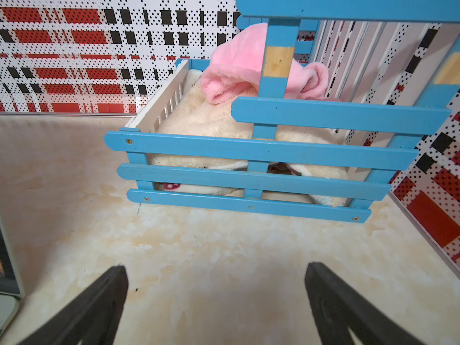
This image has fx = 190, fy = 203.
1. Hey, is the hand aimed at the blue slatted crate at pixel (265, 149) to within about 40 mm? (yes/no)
No
